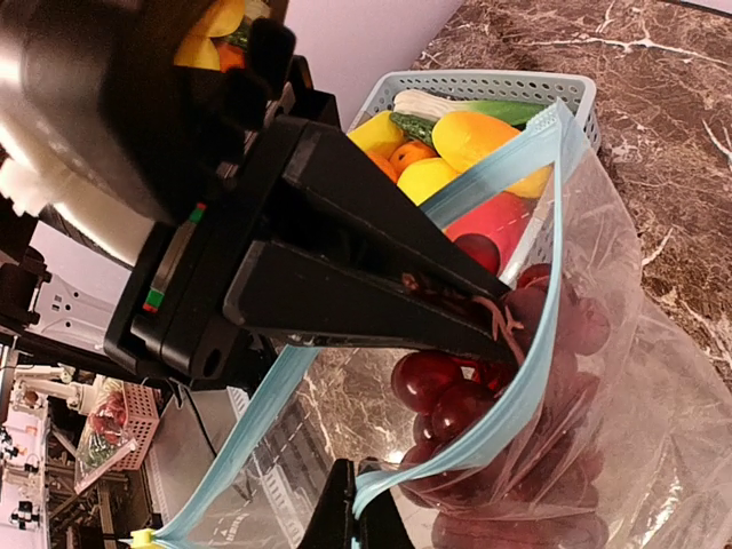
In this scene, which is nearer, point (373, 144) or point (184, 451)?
point (373, 144)

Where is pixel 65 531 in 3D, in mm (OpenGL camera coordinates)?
(-2233, -1969, -1992)

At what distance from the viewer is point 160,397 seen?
2.588 ft

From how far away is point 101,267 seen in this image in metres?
0.59

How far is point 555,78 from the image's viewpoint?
0.29 m

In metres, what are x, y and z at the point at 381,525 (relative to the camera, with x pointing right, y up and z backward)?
(0.005, -0.047, -0.063)

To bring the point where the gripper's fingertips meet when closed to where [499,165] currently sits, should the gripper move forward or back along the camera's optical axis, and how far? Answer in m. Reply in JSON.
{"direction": "forward", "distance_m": 0.020}

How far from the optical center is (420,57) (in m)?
0.58

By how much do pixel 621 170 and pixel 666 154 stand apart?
4.9 centimetres

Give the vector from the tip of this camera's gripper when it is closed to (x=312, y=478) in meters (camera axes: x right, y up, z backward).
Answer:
(-0.052, -0.194, -0.338)

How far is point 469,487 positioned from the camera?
9.9 cm

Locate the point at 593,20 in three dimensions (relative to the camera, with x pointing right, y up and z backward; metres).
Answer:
(0.304, 0.327, -0.364)

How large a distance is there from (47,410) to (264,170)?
12.025 ft

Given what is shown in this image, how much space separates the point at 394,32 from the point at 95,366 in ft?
2.73

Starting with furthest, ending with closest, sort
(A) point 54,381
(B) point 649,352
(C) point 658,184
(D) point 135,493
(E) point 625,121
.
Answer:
1. (D) point 135,493
2. (A) point 54,381
3. (E) point 625,121
4. (C) point 658,184
5. (B) point 649,352

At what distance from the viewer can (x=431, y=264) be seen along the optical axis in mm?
98

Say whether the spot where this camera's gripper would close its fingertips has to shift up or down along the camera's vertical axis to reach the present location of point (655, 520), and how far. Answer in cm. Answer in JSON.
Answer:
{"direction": "down", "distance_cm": 13.3}

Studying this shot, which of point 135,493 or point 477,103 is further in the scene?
point 135,493

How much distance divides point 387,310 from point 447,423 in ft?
0.12

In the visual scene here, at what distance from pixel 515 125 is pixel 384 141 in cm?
15.9

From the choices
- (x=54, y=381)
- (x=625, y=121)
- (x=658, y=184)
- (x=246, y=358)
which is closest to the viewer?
(x=658, y=184)

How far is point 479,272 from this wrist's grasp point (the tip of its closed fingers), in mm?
63

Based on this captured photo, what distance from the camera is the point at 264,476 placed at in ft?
1.60

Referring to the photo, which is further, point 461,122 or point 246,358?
point 246,358

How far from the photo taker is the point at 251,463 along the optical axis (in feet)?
1.69

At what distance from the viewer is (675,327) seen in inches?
9.25

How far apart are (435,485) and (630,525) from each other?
0.826 feet
